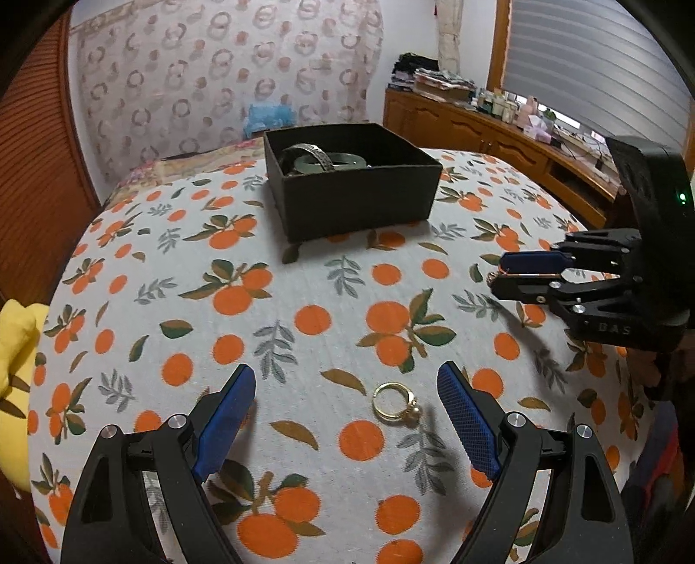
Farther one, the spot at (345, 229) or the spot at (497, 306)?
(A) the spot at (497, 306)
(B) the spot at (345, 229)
B
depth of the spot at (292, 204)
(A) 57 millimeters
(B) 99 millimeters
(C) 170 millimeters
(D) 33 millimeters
C
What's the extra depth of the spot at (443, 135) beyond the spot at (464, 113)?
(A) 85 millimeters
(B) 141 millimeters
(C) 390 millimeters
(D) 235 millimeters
D
